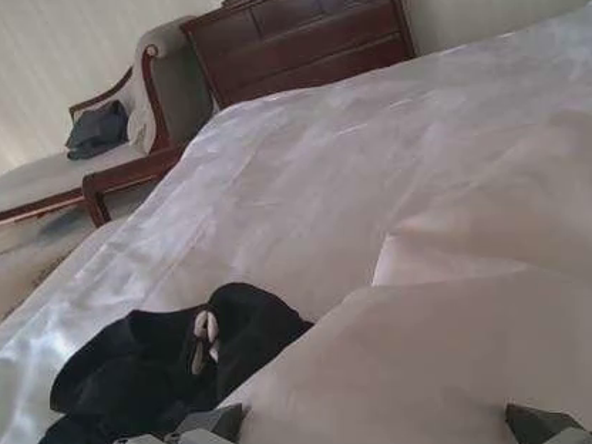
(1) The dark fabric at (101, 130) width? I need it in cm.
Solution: Probably around 25.4 centimeters.
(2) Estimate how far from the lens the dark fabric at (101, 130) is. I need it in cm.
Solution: Estimated at 329.3 centimeters.
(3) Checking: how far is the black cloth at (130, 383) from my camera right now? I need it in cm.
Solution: Roughly 52.3 centimeters from the viewpoint.
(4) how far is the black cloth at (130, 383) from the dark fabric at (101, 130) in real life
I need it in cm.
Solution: About 321.2 centimeters, straight-line.
